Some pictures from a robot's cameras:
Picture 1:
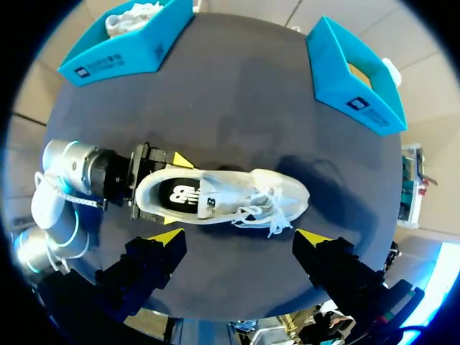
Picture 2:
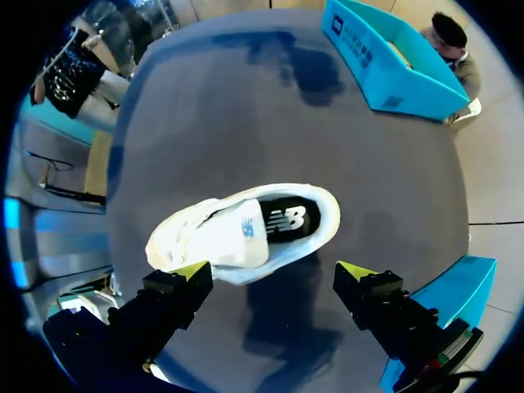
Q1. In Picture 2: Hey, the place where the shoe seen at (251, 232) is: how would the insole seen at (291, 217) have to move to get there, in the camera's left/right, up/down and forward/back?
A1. Left by 1.8 inches, down by 0.4 inches and back by 2.1 inches

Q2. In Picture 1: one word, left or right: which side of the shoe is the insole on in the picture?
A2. Left

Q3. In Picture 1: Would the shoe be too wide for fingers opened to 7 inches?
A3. No

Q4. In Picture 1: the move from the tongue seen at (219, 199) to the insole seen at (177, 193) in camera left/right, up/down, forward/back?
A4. Left by 3.0 inches, up by 0.1 inches and forward by 1.5 inches

